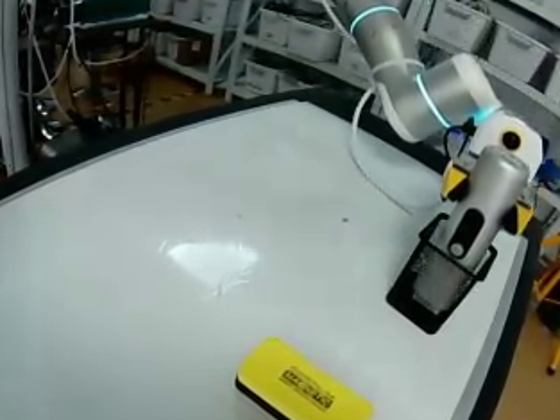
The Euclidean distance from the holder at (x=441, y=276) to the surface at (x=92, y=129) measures 1402 mm.
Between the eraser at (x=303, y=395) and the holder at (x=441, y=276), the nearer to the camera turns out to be the eraser.
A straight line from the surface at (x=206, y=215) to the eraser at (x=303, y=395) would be 263 mm long.
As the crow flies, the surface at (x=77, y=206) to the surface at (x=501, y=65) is 1875 mm.
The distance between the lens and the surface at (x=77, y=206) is 433 mm.
